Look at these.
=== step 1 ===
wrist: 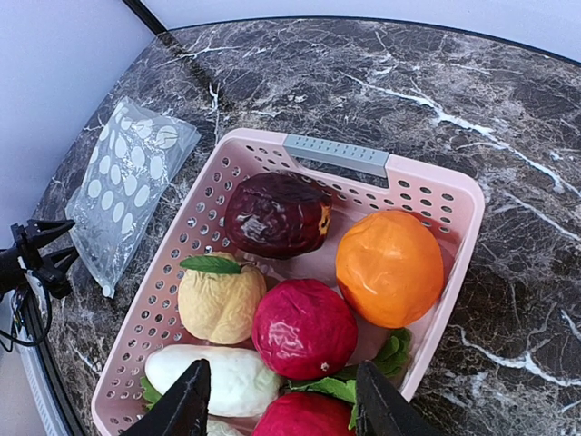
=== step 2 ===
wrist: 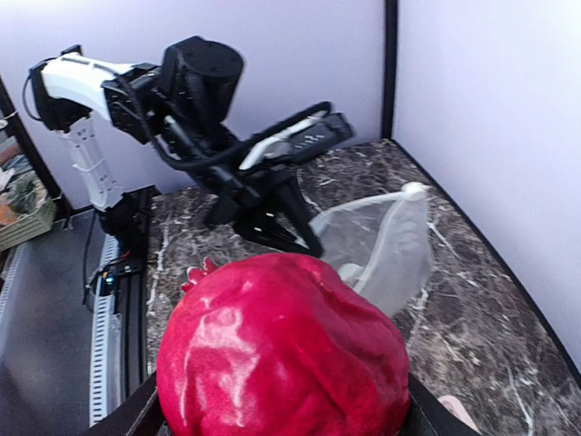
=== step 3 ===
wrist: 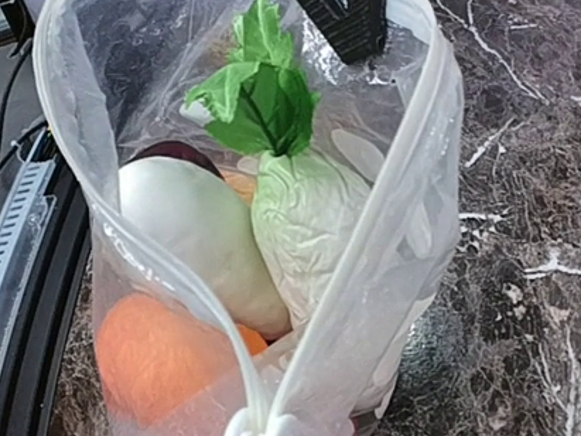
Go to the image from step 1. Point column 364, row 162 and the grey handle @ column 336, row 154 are 0.8 in apart.
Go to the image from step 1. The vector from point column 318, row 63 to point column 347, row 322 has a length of 13.0 in.
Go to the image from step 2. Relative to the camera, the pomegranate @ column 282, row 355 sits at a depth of 2.3 in.
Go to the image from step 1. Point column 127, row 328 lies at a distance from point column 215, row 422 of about 4.2 in.
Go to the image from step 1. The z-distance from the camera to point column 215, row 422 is 8.4 in.
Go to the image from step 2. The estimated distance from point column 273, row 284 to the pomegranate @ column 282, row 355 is 0.6 in.
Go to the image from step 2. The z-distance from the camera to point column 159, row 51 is 24.3 in.
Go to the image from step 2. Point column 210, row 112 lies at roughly 9.9 in from the camera.
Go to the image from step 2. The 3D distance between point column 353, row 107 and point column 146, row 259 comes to 27.1 in.
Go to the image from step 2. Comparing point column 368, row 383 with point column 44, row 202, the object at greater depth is point column 44, row 202.
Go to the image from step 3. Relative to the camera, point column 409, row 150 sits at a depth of 3.9 in.
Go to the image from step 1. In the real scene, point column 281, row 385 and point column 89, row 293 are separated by 14.1 in, point to point.
